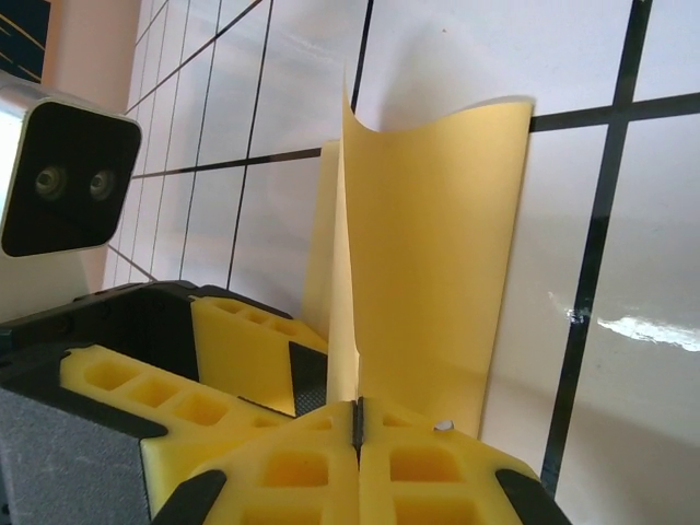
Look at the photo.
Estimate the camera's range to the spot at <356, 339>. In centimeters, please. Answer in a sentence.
From where the picture was taken, the spot at <356, 339> is about 13.1 cm away.
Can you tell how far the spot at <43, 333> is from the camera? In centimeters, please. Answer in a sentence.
In this image, the depth of the spot at <43, 333> is roughly 11.8 cm.
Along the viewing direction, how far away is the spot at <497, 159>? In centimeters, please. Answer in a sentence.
The distance from the camera to the spot at <497, 159> is 11.3 cm.
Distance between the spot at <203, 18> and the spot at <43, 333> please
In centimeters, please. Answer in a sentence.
The vector from the spot at <203, 18> to the spot at <43, 333> has a length of 32.8 cm.
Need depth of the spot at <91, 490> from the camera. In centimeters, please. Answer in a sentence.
The spot at <91, 490> lies at roughly 8.4 cm from the camera.
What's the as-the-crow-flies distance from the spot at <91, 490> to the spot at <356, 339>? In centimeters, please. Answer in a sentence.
distance from the spot at <91, 490> to the spot at <356, 339> is roughly 7.4 cm
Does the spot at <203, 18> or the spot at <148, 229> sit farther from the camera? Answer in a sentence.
Of the two, the spot at <203, 18> and the spot at <148, 229>, the farther is the spot at <148, 229>.
